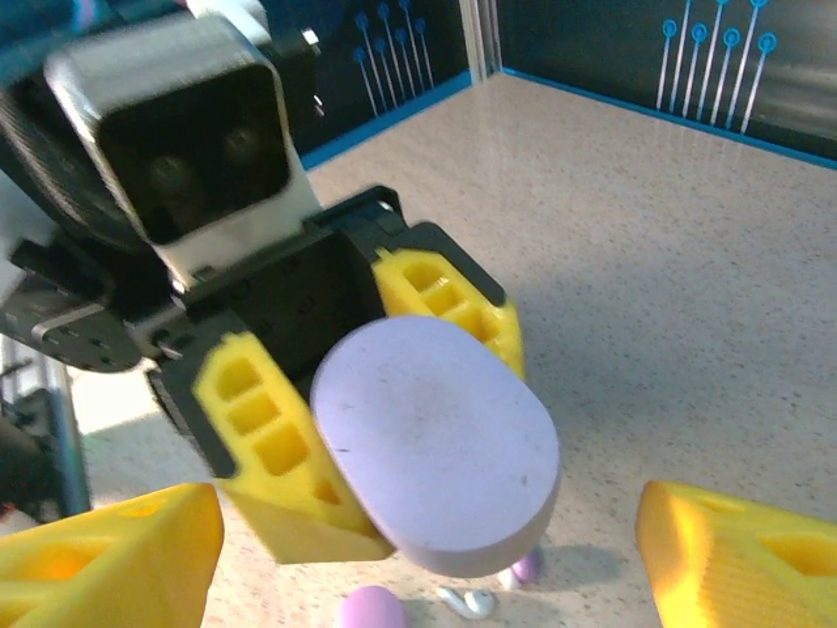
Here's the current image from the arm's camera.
By how much should the gripper move forward to bring its tips level with the closed lilac case at (438, 445)? Tell me briefly.

Looks like 11 millimetres.

State the up/down offset of the closed lilac case at (438, 445) from the gripper's pointing line in the gripper's own frame. Tell me briefly.

Roughly 6 millimetres up.

What vertical jog, in the end effector's frame, puts the fingertips in line with the white earbud at (464, 602)? Tell me briefly.

Target offset 206 millimetres down.

Lateral shift needed to align the end effector with the closed lilac case at (438, 445)? Tell me briefly.

2 millimetres right, approximately.

The gripper needs to line up with the white earbud at (464, 602); what side-to-side move does that take? Tell me briefly.

Maybe 24 millimetres right.

How far away does the white earbud at (464, 602) sit from the point where this was shot? Tell me briefly.

295 millimetres, roughly.

